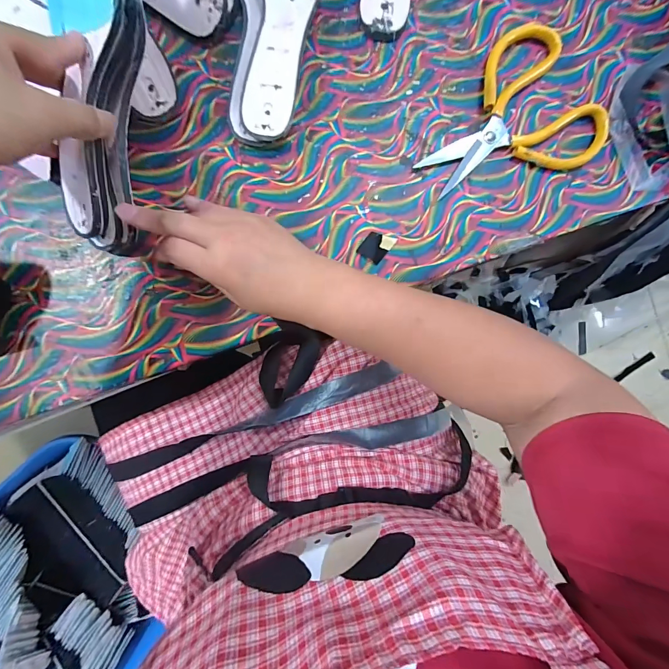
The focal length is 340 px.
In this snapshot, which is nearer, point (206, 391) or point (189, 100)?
point (189, 100)

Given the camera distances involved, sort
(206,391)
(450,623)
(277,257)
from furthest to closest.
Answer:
(206,391)
(277,257)
(450,623)

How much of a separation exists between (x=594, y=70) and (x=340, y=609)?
1.675 feet

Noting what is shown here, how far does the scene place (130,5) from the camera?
225 millimetres

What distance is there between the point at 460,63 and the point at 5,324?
0.48 metres

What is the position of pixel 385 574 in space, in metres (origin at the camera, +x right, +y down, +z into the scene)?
(0.029, 0.136, 0.194)

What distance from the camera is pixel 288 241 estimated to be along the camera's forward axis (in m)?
0.28

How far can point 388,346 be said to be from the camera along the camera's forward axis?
11.27 inches

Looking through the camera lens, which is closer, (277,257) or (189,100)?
(277,257)

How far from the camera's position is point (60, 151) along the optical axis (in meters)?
0.26

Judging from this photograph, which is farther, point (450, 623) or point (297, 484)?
point (297, 484)

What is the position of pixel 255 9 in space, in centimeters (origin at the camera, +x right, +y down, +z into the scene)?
(-6.9, -28.6, 30.1)

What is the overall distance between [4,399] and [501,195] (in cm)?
49.2

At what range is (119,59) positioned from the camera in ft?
0.78

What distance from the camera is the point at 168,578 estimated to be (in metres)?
0.38

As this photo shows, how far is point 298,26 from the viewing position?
29.5 cm

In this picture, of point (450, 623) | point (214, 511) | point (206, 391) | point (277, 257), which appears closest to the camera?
point (450, 623)

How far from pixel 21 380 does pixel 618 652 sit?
44.1cm

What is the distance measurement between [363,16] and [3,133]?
1.002ft

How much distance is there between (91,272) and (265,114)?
0.21 m

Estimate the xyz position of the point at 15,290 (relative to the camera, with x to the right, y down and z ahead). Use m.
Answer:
(-0.278, -0.038, 0.297)

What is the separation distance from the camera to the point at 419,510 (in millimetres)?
307

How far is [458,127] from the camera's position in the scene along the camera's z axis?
33.1cm
